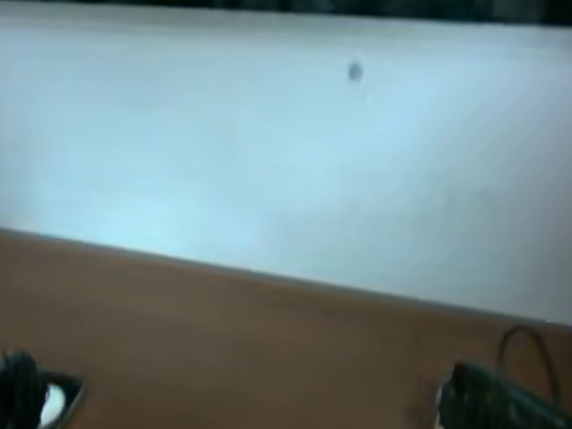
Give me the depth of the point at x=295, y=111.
0.594 metres
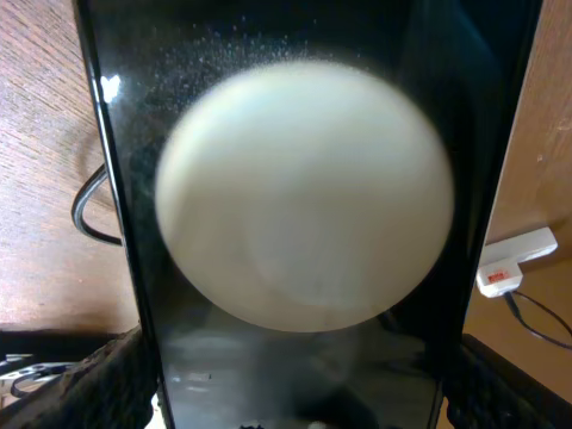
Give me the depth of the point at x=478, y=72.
0.063 metres
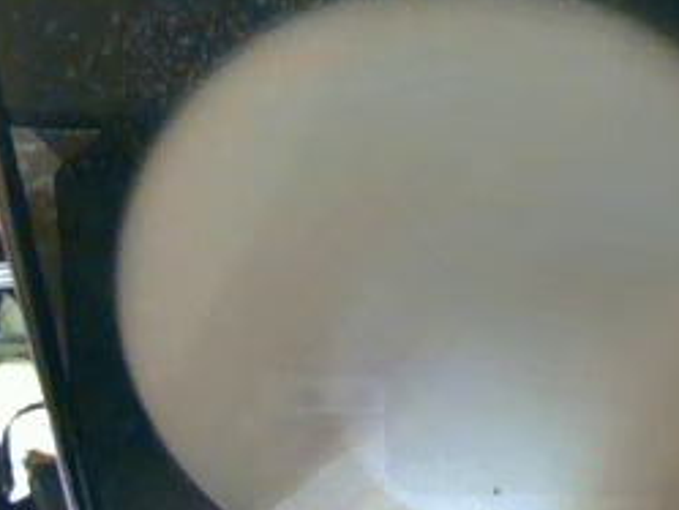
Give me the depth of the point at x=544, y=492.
0.078 metres
